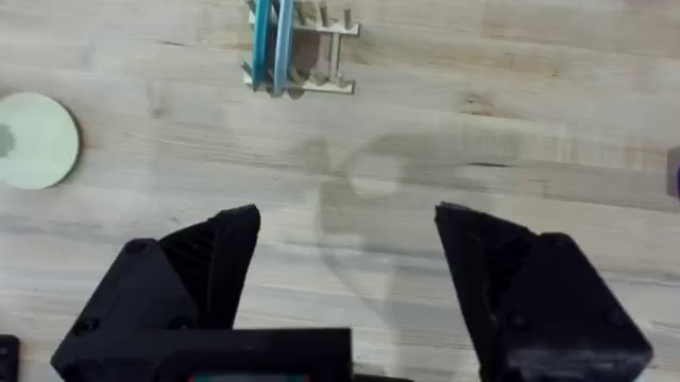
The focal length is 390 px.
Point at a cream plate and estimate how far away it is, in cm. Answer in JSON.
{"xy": [38, 140], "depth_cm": 47.0}
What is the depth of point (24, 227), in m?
0.476
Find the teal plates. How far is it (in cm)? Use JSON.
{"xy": [259, 45], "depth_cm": 36.6}
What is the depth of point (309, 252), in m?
0.477
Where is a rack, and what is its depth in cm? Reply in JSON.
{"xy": [323, 48], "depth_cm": 46.3}
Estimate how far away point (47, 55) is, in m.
0.465
